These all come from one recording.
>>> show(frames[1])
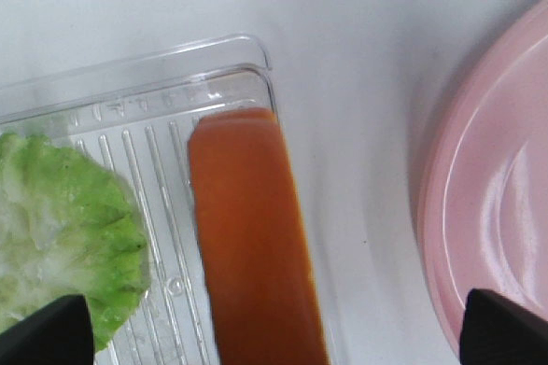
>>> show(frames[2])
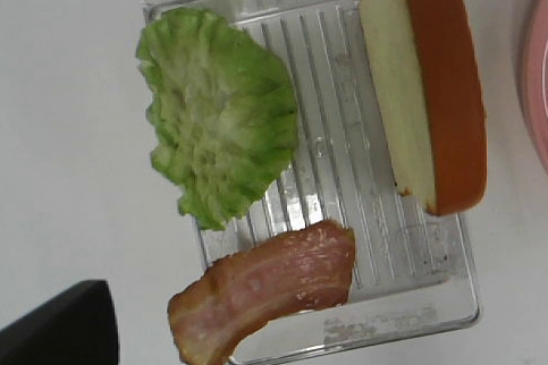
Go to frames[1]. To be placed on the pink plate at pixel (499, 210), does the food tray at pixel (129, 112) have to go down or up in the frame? down
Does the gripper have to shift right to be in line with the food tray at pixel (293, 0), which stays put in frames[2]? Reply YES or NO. NO
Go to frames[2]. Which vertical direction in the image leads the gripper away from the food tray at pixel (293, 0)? down
